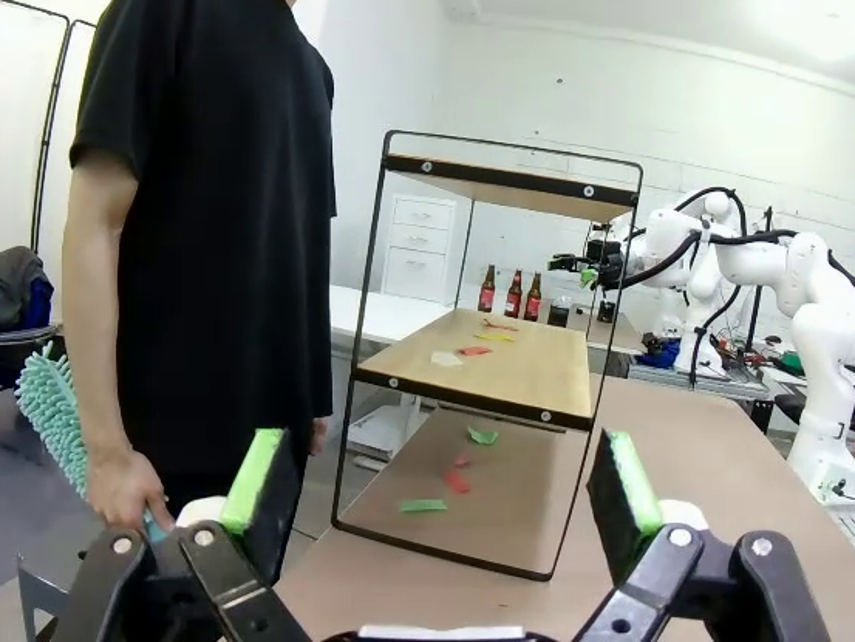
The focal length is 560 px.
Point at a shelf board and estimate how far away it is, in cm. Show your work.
Location: (483, 184)
Edge pixels: (385, 166), (631, 208)
Size in pixels = √((631 − 385)² + (208 − 166)²) = 250 px
Real size ≈ 19.9 cm
Depth = focal length × real size / size in pixels = 560 × 19.9 / 250 = 44.6 cm
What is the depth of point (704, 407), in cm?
105.8
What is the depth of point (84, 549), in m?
0.88
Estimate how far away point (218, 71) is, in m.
0.58
